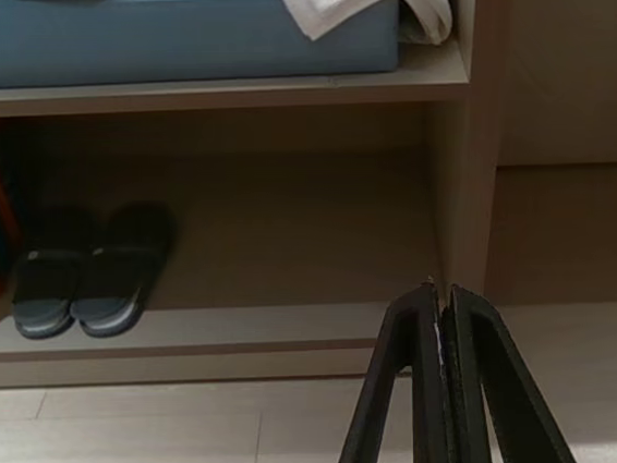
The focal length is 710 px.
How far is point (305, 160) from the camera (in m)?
1.262
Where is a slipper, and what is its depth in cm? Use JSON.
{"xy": [126, 262], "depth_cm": 102.8}
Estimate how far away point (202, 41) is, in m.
0.696
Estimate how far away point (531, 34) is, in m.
1.184
